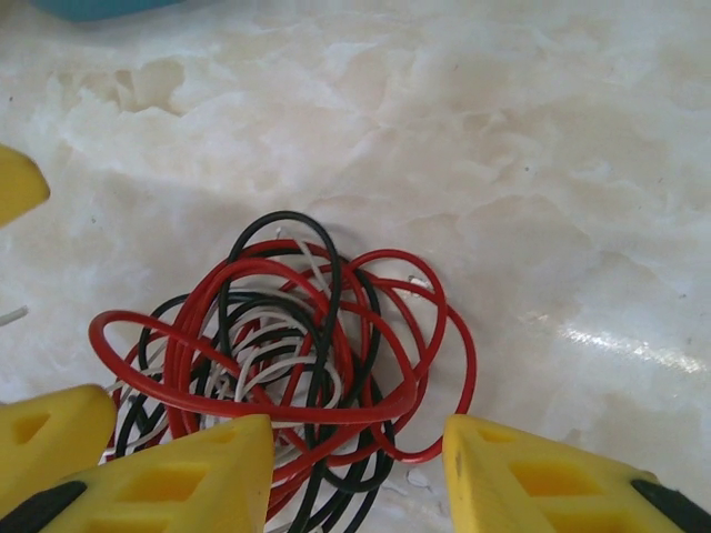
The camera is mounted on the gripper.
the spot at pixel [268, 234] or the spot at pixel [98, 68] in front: The spot at pixel [268, 234].
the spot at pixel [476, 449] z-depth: 7.4 cm.
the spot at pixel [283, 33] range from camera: 19.0 cm.
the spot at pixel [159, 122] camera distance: 20.5 cm.
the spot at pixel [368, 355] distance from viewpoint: 16.3 cm.
